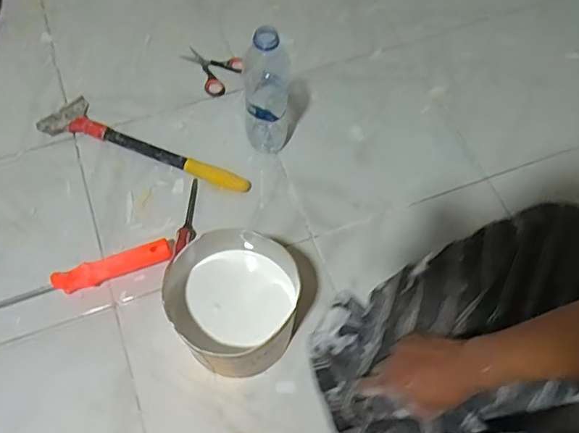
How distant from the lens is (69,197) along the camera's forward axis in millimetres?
795

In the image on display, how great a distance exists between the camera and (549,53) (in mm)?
973

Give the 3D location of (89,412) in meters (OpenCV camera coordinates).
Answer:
(-0.259, 0.254, 0.655)

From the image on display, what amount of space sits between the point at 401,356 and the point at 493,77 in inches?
23.11

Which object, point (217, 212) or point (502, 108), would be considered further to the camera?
point (502, 108)

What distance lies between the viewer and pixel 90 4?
0.986 m

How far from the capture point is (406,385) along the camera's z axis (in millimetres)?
599

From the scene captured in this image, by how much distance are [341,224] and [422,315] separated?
200mm

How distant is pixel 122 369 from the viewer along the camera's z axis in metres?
0.681

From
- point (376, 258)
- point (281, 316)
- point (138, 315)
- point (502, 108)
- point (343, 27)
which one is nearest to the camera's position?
point (281, 316)

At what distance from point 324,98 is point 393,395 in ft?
1.693

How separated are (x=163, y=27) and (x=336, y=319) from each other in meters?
0.643

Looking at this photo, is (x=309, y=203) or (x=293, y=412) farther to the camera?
(x=309, y=203)

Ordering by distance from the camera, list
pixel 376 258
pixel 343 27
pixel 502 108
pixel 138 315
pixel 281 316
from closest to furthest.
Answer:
pixel 281 316 → pixel 138 315 → pixel 376 258 → pixel 502 108 → pixel 343 27

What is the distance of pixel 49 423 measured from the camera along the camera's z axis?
647 millimetres

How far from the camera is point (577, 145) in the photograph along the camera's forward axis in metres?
0.883

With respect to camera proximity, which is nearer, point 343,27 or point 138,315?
point 138,315

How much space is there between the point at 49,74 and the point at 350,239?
61.8 centimetres

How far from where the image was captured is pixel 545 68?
0.955m

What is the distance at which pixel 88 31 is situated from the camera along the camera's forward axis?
96.2cm

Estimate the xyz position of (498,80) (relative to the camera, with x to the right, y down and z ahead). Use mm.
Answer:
(382, -249, 939)

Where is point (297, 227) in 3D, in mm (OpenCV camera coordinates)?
(12, 17, 774)

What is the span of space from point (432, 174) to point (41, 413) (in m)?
0.675
